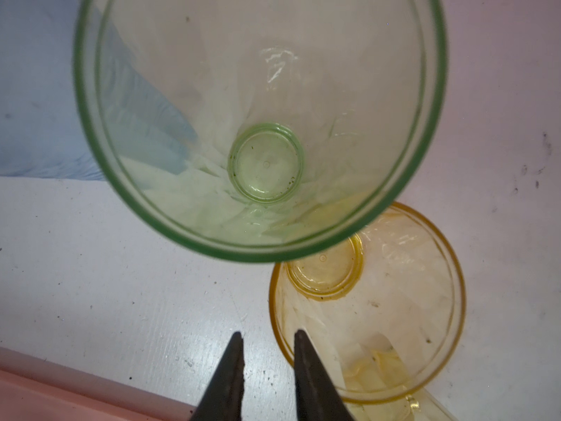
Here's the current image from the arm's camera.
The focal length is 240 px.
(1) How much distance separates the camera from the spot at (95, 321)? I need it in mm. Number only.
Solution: 188
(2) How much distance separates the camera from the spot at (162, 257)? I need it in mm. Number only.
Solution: 189
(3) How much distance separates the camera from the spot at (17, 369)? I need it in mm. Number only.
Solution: 185
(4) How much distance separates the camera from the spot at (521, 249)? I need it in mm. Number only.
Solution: 201
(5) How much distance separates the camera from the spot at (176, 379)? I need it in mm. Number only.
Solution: 192
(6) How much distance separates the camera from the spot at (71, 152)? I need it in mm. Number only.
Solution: 88
